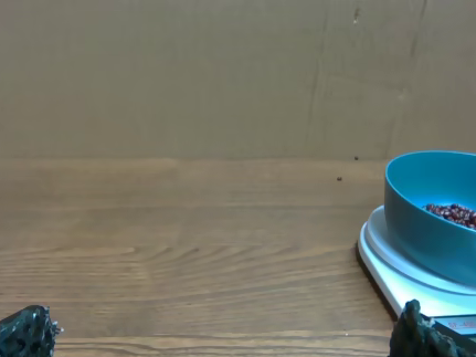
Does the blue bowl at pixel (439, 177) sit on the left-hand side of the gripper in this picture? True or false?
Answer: False.
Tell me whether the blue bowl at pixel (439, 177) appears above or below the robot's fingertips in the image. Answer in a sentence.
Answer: The blue bowl at pixel (439, 177) appears above the robot's fingertips in the image.
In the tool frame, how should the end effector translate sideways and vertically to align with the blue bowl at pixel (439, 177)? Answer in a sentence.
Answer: It's 23.5 cm to the right and 8.0 cm down in the gripper's frame.
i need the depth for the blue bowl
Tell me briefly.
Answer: I'd say 39.8 cm.
